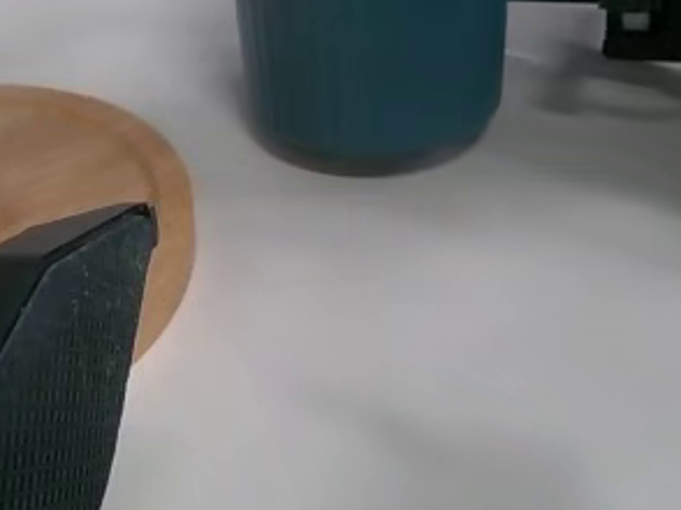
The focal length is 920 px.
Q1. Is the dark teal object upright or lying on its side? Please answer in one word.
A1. Upright

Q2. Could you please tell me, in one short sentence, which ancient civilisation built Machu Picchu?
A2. Machu Picchu was built by the Inca civilisation.

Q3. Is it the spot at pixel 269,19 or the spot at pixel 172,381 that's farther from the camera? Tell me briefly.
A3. The spot at pixel 269,19 lies farther out.

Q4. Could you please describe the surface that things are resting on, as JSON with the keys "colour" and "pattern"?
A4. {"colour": "white", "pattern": "plain"}

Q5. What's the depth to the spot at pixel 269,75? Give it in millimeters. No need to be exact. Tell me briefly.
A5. Around 248 millimetres.

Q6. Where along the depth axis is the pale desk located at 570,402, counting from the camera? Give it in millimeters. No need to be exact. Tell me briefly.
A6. 194 millimetres.

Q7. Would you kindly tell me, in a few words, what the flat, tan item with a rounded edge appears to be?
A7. A round wooden board or plate

